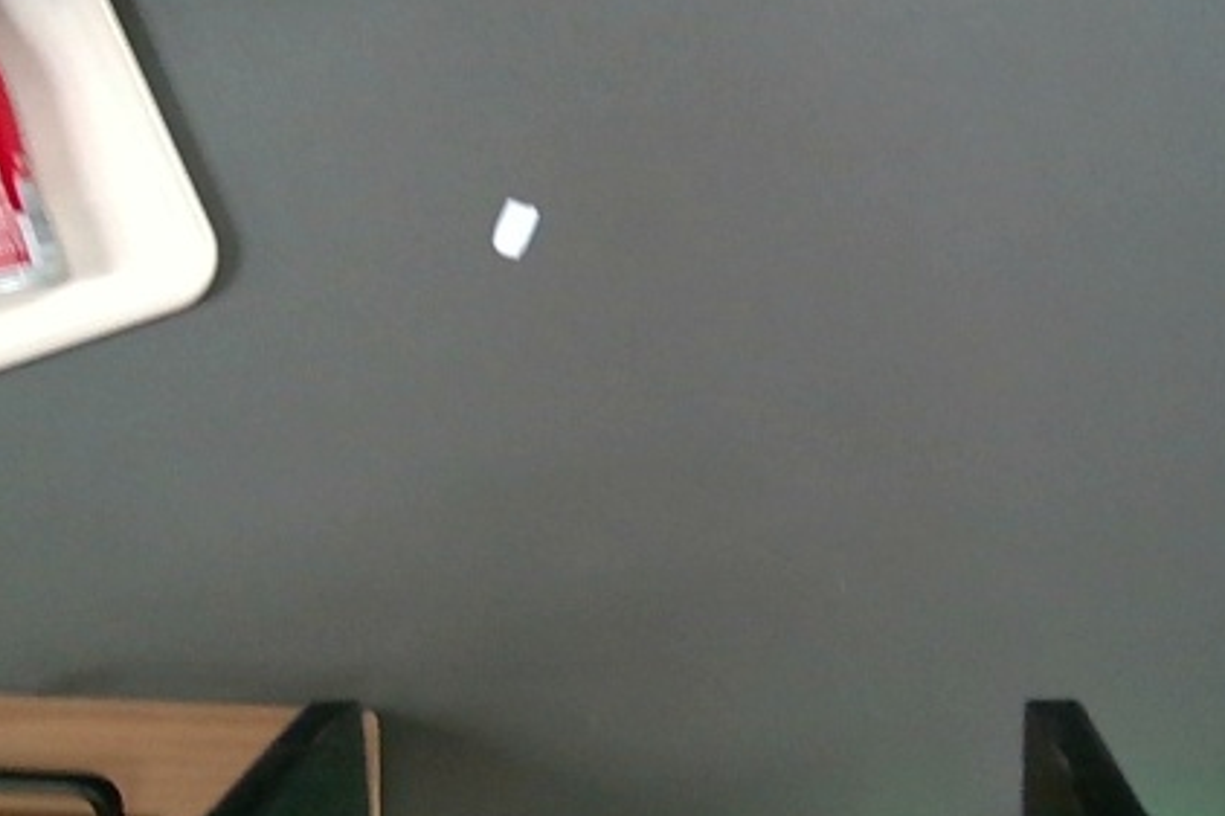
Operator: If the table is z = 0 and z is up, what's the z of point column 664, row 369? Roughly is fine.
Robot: 0cm
